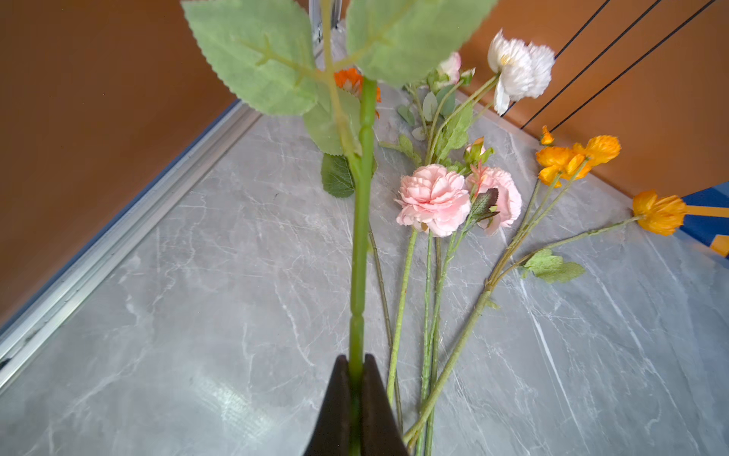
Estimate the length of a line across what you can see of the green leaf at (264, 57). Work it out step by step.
Actual span ≈ 3.0 cm
Edge pixels: (205, 57), (313, 57)
Apparent span = 313 - 205 = 108 px
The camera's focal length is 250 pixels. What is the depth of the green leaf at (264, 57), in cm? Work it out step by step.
Distance = focal length × actual span / apparent span = 250 × 3.0 / 108 = 6.9 cm
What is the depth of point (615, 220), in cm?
37.2
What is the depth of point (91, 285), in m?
0.24
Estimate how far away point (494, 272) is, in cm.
30.7
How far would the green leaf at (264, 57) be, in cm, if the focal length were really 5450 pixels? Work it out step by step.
Distance = focal length × actual span / apparent span = 5450 × 3.0 / 108 = 151.4 cm
